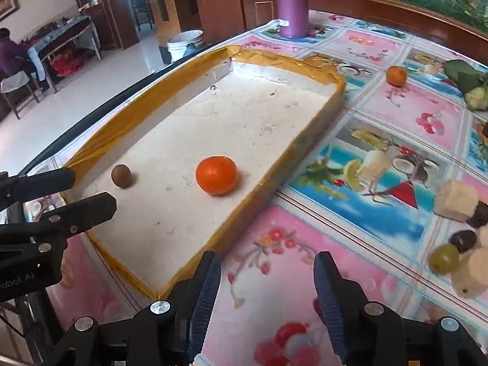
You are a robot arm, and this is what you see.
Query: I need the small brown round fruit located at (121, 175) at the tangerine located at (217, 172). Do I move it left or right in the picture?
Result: right
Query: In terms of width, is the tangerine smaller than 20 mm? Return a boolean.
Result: false
